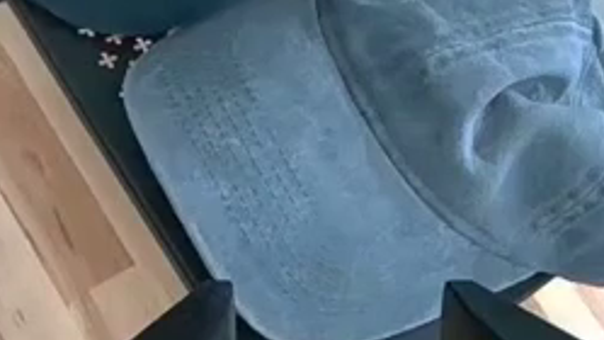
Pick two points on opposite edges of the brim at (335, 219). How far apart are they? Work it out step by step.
True span ≈ 13.9 cm
Opposite edges: (198, 24), (410, 326)
Span in the image = √((410 - 198)² + (326 - 24)²) = 369 px
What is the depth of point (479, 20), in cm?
28.4
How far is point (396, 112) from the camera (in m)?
0.274
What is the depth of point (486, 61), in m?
0.274
